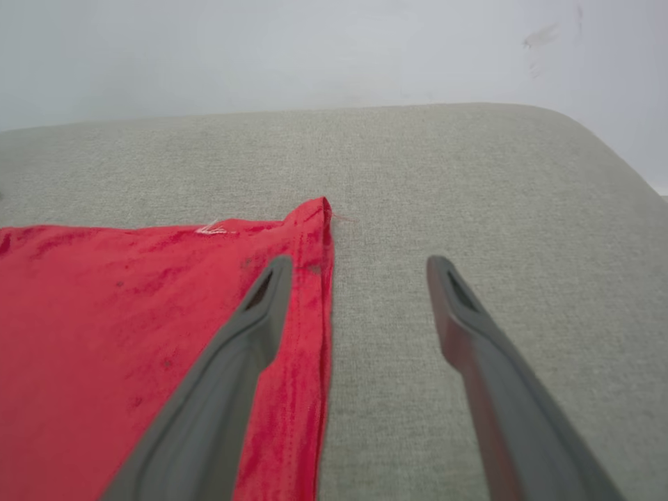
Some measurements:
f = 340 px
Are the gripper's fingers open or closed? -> Open
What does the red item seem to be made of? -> Fabric
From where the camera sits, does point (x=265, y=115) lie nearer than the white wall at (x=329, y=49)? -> Yes
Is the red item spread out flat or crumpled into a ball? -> It is spread out mostly flat.
